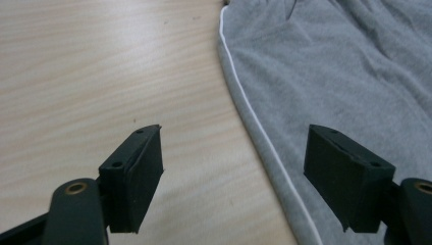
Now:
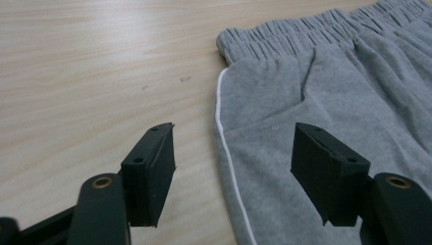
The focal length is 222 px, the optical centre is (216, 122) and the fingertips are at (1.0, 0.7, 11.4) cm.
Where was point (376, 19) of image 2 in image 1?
out of view
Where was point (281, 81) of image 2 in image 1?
[270, 11]
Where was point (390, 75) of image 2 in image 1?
[360, 7]
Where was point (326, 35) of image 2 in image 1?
out of view
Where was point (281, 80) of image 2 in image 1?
[270, 10]
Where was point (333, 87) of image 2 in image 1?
[313, 18]
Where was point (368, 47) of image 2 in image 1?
out of view
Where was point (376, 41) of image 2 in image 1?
out of view
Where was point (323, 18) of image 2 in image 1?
out of view
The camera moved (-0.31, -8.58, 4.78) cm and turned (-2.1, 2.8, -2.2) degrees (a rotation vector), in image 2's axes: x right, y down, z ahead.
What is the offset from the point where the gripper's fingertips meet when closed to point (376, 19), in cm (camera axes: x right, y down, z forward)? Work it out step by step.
Match in image 1: out of view, so can't triangulate
Depth by eye ≈ 23.8 cm
Right of the camera ≈ 17.4 cm
Down from the camera ≈ -11.1 cm
Offset = (right, down, depth) − fingertips = (17.4, -11.1, 23.8) − (1.0, 0.7, 11.4) = (16.4, -11.8, 12.4) cm
Is that point where the fingertips would close? no
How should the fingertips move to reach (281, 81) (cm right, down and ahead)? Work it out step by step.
Match in image 1: (270, 11)
Lens distortion: small
With the camera's turn undone = (270, 11) rotated by (2.1, -2.8, 2.2) degrees = (264, 4)
Disparity in y = 4 − 81 = -77 px
Pixels from centre = 4 − 122 = -118 px
Depth = (focal length × move down − pixels from centre × move ahead) / disparity = (222 × (-8.58) − (-118) × 4.78) / (-77) = (-1904.76 − (-564.04)) / (-77) = -1340.72 / (-77) = 17.4 cm
Right of the camera = (x − centre x) × depth / focal length = (281 − 216) × 17.4 / 222 = 5.1 cm
Down from the camera = (y − centre y) × depth / focal length = (81 − 122) × 17.4 / 222 = -3.2 cm
Offset = (right, down, depth) − fingertips = (5.1, -3.2, 17.4) − (1.0, 0.7, 11.4) = (4.1, -3.9, 6.0) cm
Is that point where the fingertips would close? no
